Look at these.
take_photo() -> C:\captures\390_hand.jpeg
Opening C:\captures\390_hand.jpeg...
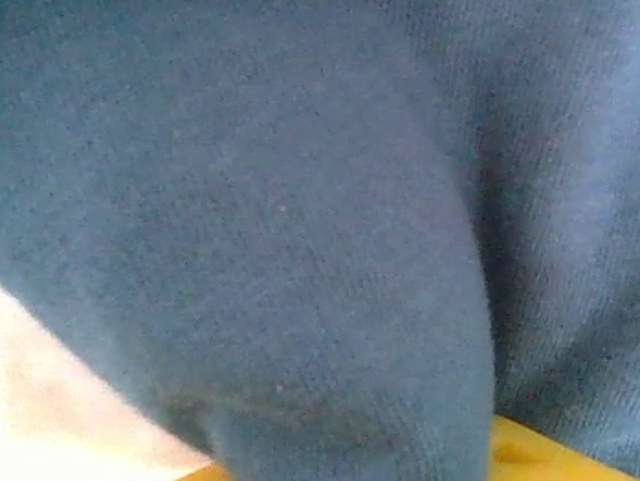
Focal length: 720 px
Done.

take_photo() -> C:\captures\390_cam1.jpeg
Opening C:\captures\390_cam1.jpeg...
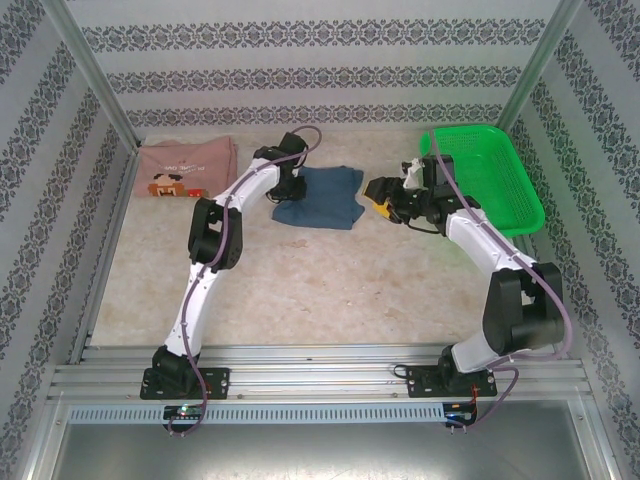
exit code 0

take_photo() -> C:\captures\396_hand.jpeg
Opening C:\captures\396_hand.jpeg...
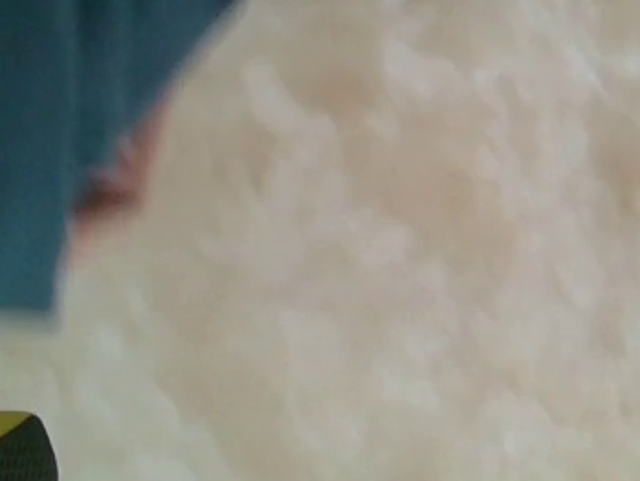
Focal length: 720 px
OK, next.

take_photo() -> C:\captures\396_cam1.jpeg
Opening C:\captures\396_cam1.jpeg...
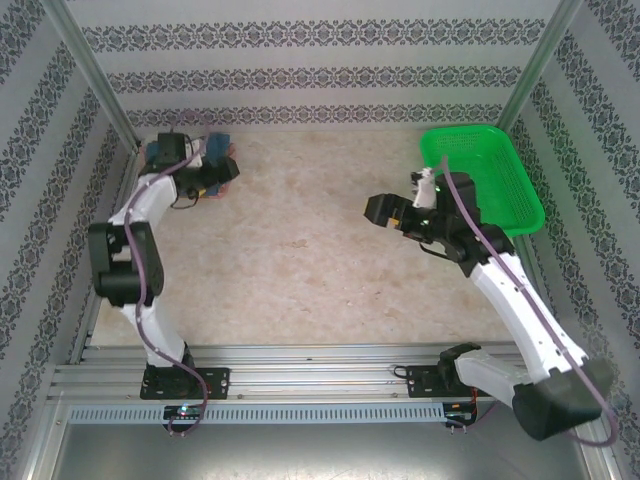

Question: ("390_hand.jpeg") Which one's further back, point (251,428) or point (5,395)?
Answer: point (5,395)

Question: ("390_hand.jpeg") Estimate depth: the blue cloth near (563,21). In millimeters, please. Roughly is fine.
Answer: 80 mm

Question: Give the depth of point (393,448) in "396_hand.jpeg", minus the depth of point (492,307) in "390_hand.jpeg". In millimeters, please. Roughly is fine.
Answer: 145 mm

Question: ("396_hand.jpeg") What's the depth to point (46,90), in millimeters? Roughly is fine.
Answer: 151 mm

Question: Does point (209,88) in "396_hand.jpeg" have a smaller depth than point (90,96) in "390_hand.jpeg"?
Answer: no

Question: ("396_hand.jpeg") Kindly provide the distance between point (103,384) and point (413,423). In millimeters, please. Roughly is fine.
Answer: 98 mm

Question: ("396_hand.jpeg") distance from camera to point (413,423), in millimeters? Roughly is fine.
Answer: 240 mm

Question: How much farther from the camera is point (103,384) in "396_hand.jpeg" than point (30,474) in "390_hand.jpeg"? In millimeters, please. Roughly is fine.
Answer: 102 mm

